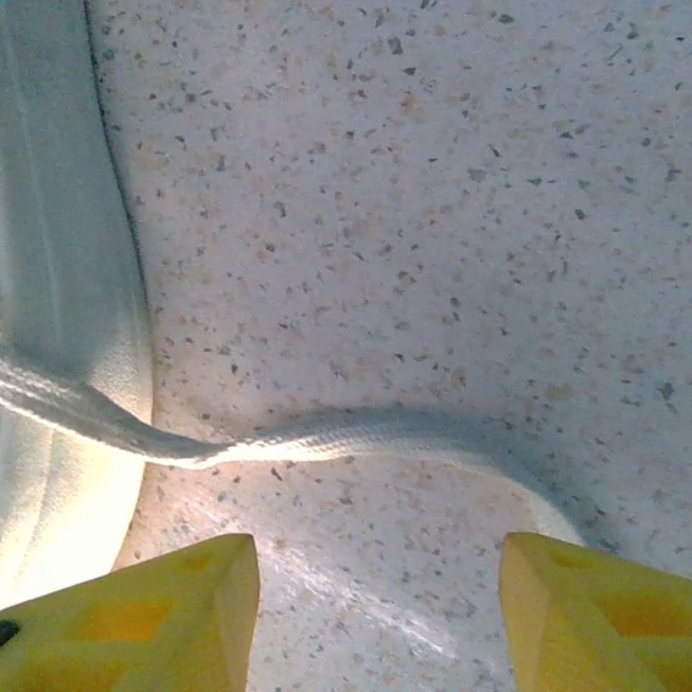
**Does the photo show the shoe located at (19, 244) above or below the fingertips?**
above

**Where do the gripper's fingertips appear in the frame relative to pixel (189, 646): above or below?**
above

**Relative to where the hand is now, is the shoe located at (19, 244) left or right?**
left

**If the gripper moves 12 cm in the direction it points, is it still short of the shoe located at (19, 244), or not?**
no

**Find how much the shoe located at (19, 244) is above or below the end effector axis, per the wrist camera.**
up by 3.5 cm

